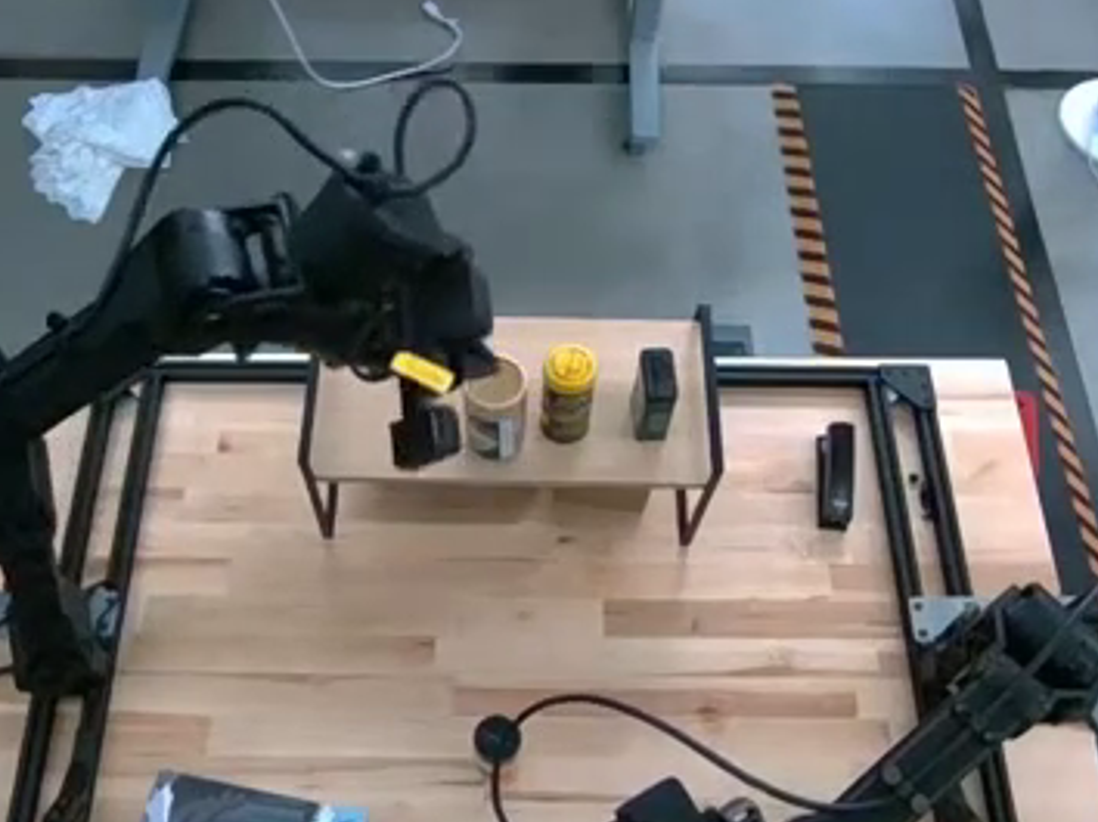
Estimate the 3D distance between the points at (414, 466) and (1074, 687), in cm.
47.1
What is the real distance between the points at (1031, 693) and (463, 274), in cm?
44.0
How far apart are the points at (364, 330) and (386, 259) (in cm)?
7.4
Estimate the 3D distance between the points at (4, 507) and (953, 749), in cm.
63.6
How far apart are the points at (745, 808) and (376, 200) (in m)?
0.539
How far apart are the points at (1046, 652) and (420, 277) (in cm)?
48.5
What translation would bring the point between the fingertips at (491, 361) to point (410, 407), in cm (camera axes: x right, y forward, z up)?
-5.6, -8.9, -4.7
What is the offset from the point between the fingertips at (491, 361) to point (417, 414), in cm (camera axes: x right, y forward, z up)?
-5.1, -9.4, -5.2
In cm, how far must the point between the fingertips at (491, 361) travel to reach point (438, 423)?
12.2
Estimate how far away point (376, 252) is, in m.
0.577
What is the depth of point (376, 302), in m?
0.653
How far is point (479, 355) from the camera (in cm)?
76.2
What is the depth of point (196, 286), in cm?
55.4
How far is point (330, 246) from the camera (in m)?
0.580
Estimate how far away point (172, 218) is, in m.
0.574
